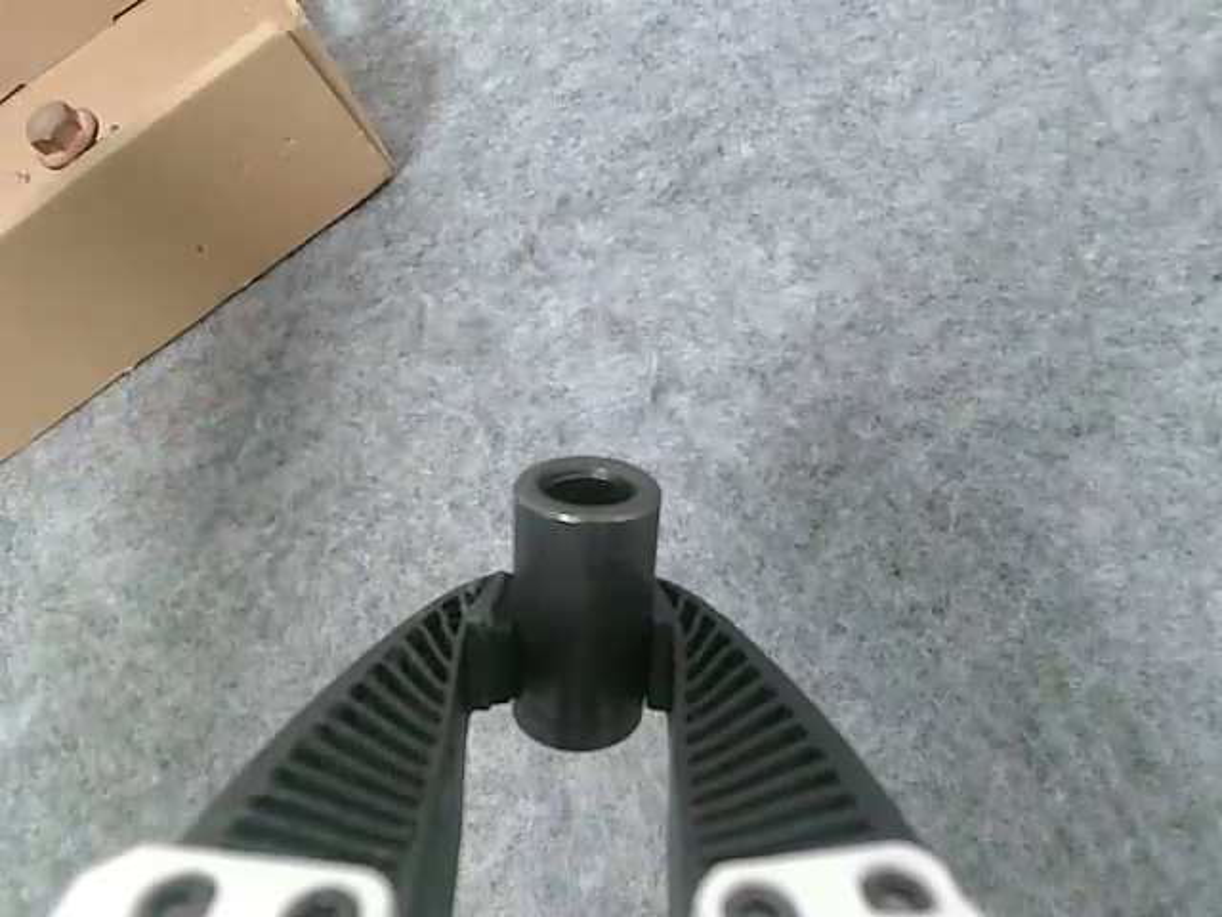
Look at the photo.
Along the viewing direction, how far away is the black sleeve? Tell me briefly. 4.6 in from the camera.
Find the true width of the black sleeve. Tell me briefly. Around 0.8 in across.
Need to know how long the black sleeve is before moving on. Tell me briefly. I'd say 1.7 in.
